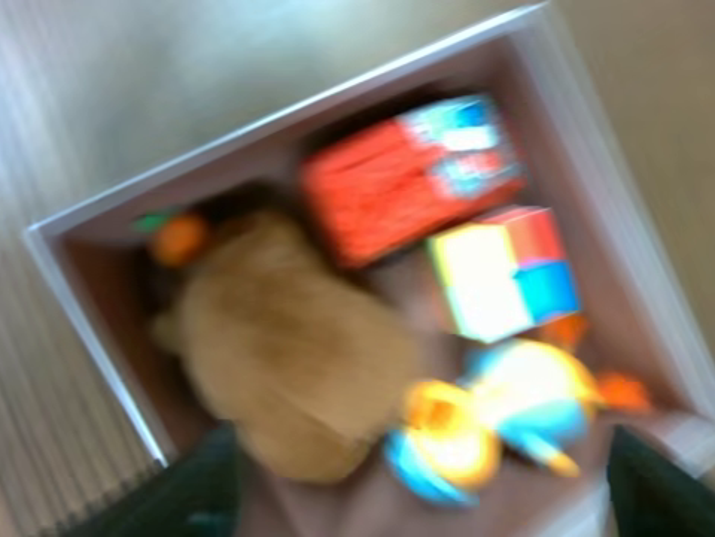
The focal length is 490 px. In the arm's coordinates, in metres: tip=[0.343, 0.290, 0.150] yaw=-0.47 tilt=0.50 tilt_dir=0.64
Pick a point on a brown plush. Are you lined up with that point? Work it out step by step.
Brown plush: pixel (301, 351)
Spot straight below the gripper: (370, 360)
Offset right in the picture ≈ -0.026 m
Offset up in the picture ≈ 0.005 m
Picture right, in the arm's axes = (cos(yaw), sin(yaw)) = (cos(-0.47), sin(-0.47)) = (0.892, -0.453)
Picture up, in the arm's axes = (-sin(yaw), cos(yaw)) = (0.453, 0.892)
Move = offset right * picture right + offset up * picture up = -0.026 * (0.892, -0.453) + 0.005 * (0.453, 0.892) = (-0.021, 0.016) m
Target = tip + move = (0.343, 0.290) + (-0.021, 0.016) = (0.322, 0.306) m
Distance to move = sqrt((-0.021)^2 + 0.016^2) = 0.026 m
Lined up (within 0.02 m)? 0.026 >= 0.02, so no
